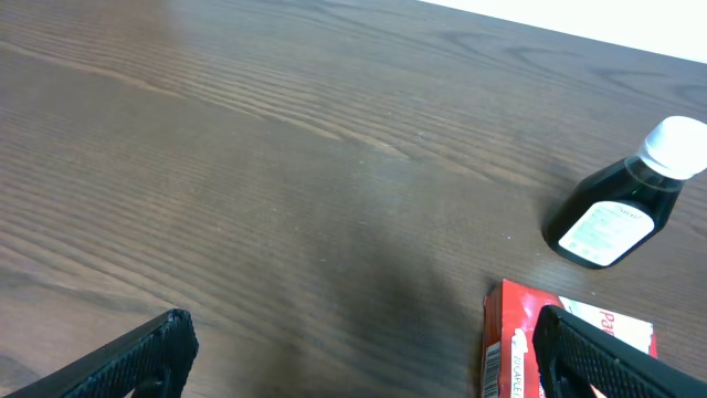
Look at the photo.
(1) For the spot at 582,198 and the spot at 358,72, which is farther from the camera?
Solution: The spot at 358,72 sits farther back.
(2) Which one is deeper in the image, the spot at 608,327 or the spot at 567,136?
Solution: I think the spot at 567,136.
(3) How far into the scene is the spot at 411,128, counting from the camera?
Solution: About 34.0 cm from the camera.
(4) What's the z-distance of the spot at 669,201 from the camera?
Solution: That's 20.5 cm.
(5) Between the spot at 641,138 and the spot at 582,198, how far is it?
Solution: Just about 20.8 cm.
